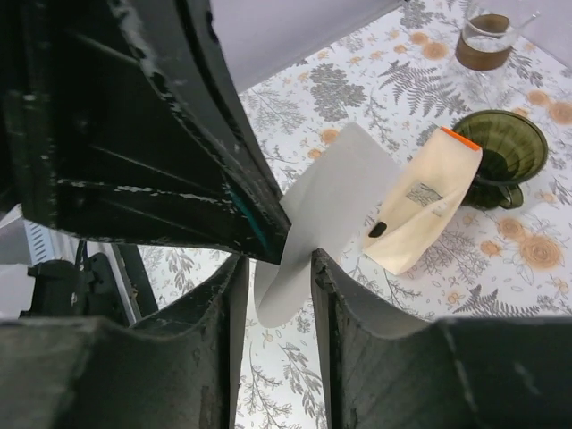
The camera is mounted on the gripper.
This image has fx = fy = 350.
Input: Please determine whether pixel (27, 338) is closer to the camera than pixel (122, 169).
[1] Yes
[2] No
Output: [1]
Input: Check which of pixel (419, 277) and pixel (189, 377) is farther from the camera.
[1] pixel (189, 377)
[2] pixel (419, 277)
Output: [2]
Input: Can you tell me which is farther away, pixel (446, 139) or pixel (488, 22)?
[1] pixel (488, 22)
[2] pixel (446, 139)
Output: [1]
